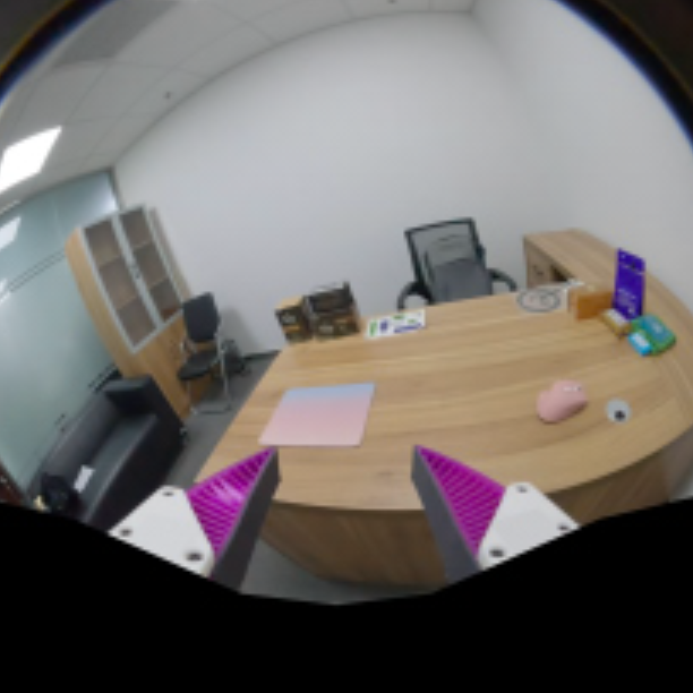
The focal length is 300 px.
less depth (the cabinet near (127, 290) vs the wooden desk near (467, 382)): The wooden desk.
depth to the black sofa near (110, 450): 4.6 feet.
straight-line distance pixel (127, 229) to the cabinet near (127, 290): 1.9 feet.
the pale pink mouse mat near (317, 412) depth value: 2.3 feet.
